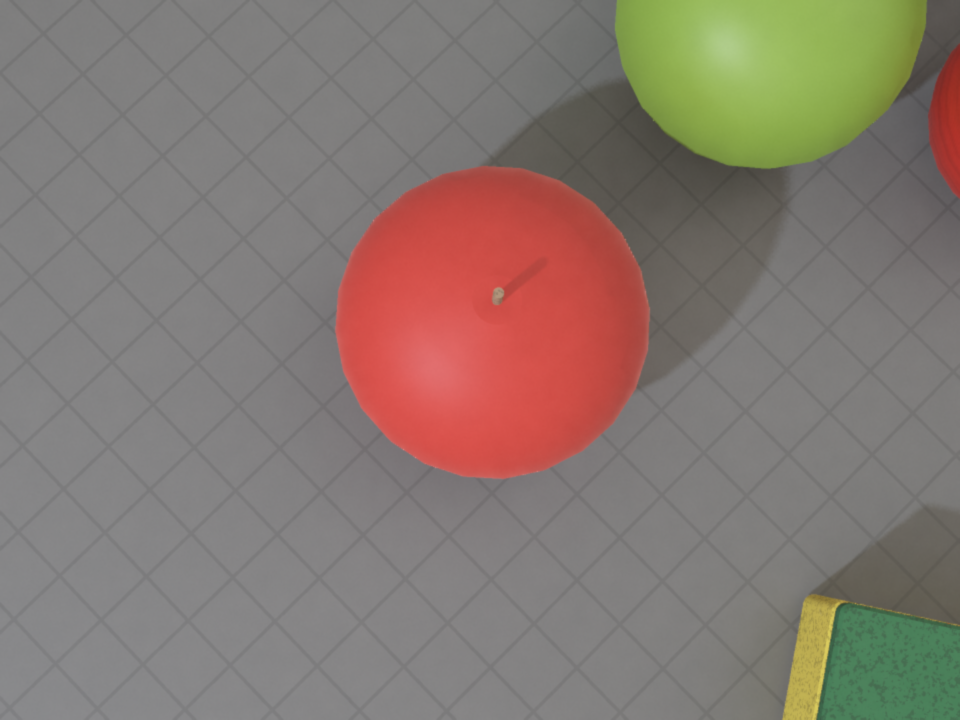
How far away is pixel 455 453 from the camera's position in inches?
12.64

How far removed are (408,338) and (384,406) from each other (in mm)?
22

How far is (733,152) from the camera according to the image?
345mm

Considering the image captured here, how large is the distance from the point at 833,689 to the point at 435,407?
0.421ft

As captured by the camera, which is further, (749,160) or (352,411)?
(352,411)

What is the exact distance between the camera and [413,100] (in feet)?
1.277

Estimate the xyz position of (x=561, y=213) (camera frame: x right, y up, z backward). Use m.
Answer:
(0.020, 0.036, -0.317)

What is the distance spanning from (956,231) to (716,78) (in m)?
0.109

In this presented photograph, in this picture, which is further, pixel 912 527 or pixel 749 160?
pixel 912 527

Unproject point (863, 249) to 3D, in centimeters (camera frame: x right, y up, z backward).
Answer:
(11.5, 3.3, -38.7)

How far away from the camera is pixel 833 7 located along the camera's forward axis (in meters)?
0.317

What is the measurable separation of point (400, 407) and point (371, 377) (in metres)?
0.011

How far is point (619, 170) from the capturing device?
0.388m

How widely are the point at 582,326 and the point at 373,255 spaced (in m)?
0.055

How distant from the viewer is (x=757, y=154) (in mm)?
344

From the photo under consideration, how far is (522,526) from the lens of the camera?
1.231 feet

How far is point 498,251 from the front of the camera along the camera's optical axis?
0.308m

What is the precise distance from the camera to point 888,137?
0.391 meters

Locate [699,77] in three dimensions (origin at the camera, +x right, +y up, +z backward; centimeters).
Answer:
(5.6, 7.2, -32.8)

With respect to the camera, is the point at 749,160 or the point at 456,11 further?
the point at 456,11

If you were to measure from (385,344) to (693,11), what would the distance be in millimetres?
114
